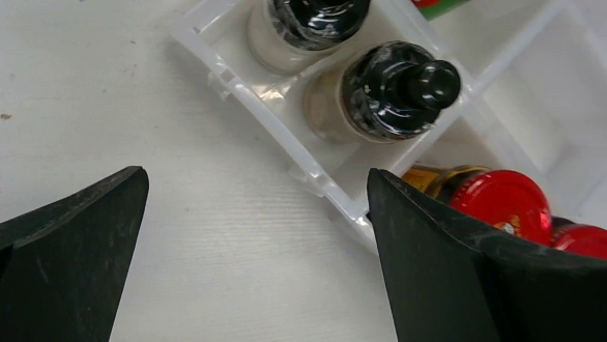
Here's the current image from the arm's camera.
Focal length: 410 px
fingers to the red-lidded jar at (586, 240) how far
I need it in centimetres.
About 21.8 cm
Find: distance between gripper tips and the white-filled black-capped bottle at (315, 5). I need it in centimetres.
About 11.2 cm
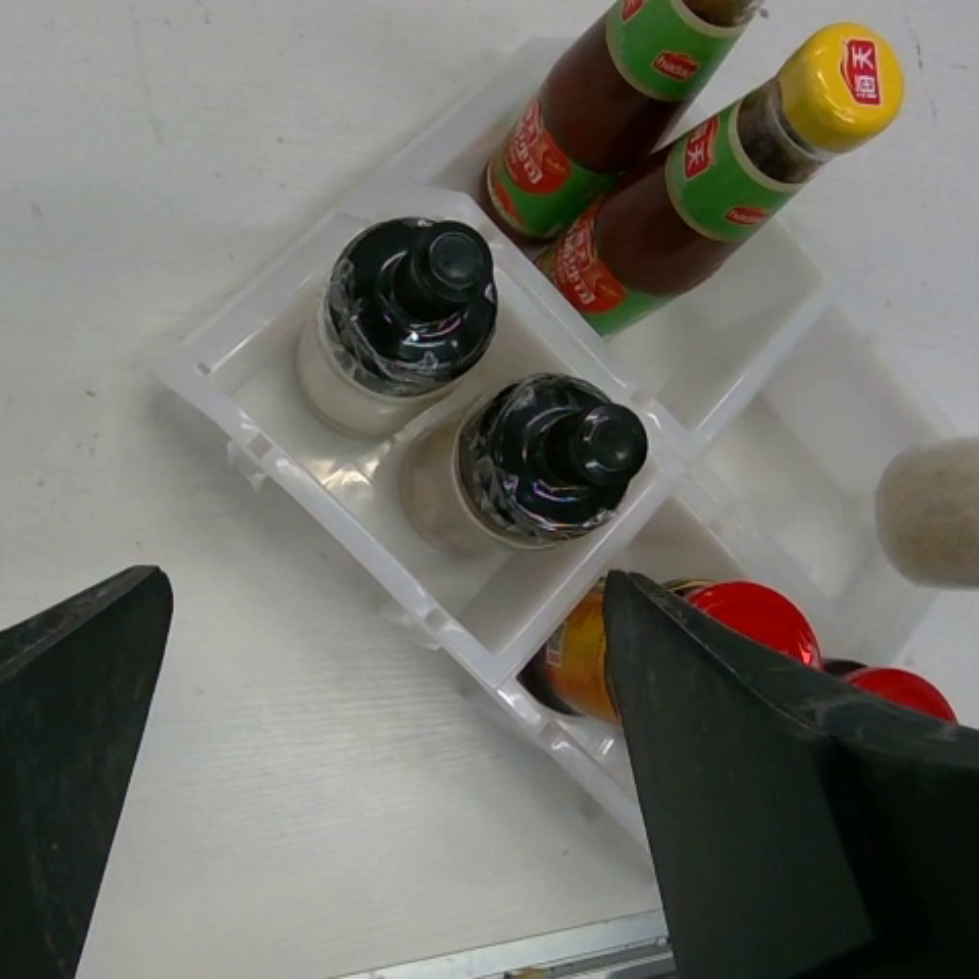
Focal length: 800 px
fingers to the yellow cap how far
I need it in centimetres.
About 19.1 cm
